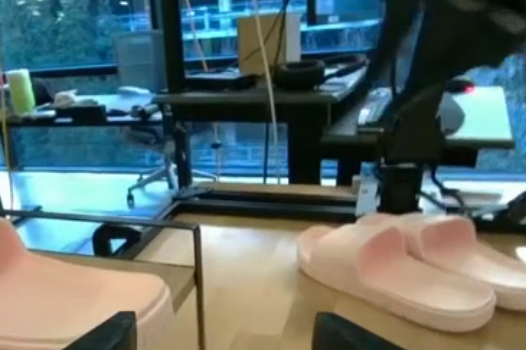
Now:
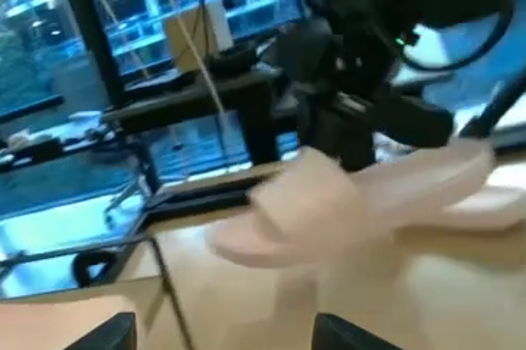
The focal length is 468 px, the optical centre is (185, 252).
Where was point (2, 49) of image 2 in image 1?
[68, 6]
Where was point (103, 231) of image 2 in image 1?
[122, 207]
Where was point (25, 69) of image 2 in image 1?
[85, 31]
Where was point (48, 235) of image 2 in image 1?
[67, 197]
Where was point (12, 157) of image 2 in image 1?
[54, 113]
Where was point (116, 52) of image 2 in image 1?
[184, 37]
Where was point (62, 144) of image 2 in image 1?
[107, 113]
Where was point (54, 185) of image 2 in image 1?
[85, 150]
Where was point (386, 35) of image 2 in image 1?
moved
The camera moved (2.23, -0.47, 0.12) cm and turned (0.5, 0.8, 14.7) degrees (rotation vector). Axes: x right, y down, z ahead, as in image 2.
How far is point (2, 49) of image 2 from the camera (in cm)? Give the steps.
Same point in image 1: (68, 6)
Lens distortion: small
Corrected for the turn = (68, 6) rotated by (-0.5, -0.8, -14.7) degrees = (3, 49)
Shift in x = 3 - 2 = 1 px, too small to triangulate
Depth ≈ 331.5 cm
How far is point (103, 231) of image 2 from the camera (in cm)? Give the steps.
Same point in image 1: (122, 207)
Lens distortion: small
Corrected for the turn = (122, 207) rotated by (-0.5, -0.8, -14.7) degrees = (107, 229)
Shift in x = 107 - 103 = 4 px, too small to triangulate
Depth ≈ 320.6 cm
